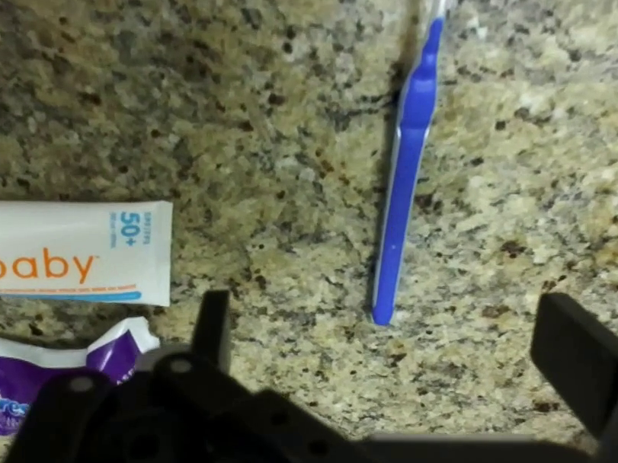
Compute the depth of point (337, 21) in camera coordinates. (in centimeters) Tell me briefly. Depth: 19.5 centimetres.
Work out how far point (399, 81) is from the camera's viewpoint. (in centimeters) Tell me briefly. About 20.7 centimetres.
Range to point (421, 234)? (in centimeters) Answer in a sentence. Its depth is about 24.6 centimetres.
